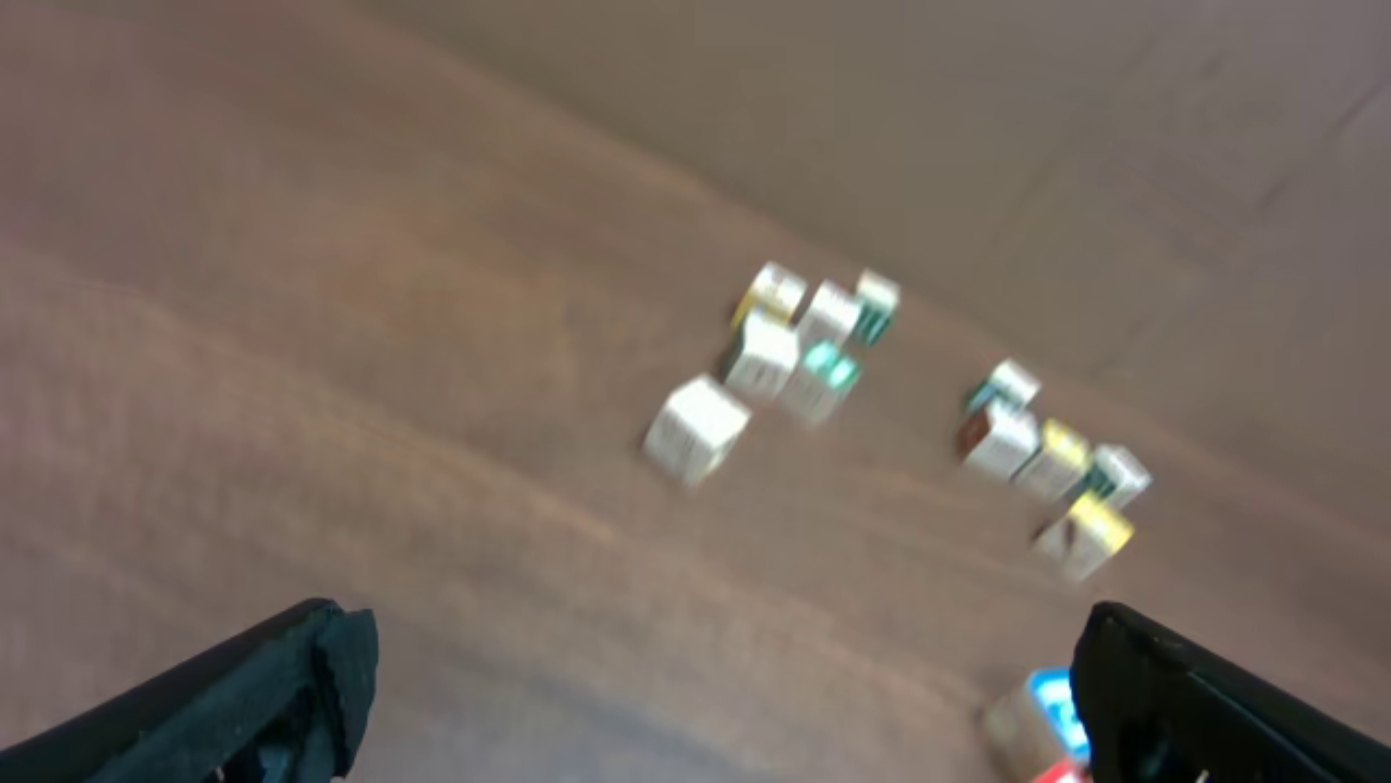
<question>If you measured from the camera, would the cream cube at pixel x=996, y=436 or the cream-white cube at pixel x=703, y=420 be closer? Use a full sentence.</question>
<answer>Of the cream cube at pixel x=996, y=436 and the cream-white cube at pixel x=703, y=420, nearest the camera position is the cream-white cube.</answer>
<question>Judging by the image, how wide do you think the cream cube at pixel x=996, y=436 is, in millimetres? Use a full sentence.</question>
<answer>A grasp on the cream cube at pixel x=996, y=436 requires a jaw opening of about 44 mm.</answer>
